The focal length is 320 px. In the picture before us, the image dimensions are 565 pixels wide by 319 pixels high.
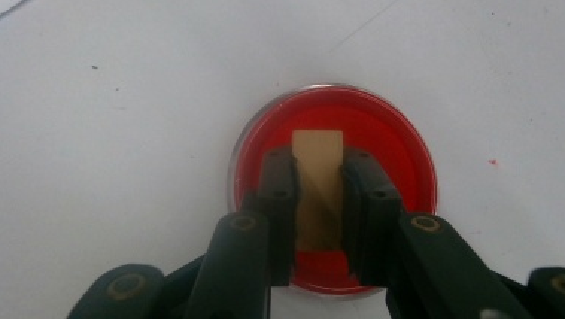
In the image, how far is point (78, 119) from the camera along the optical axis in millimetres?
124

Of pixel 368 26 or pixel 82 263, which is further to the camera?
pixel 368 26

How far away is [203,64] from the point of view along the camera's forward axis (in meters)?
0.13

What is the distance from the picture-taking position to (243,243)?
0.07 metres

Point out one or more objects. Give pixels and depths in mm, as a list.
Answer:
- small tan block (316, 143): 97 mm
- round red ink dish (398, 145): 126 mm

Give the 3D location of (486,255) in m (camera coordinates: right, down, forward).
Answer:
(0.087, 0.041, 0.135)

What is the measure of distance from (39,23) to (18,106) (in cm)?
3.4

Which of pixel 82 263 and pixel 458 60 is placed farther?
pixel 458 60

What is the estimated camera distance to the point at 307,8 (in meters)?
0.14

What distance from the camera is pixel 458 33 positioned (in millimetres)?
150

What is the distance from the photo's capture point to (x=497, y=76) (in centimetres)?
14.9

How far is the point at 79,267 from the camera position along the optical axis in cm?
11.6

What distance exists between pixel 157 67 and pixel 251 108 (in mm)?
41

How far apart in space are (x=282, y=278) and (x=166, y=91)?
8.8 centimetres

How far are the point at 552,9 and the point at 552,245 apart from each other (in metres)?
0.12

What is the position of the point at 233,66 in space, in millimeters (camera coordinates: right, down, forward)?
(-20, -38, 134)

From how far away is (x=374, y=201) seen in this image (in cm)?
7.5

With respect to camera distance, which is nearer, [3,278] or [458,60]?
[3,278]
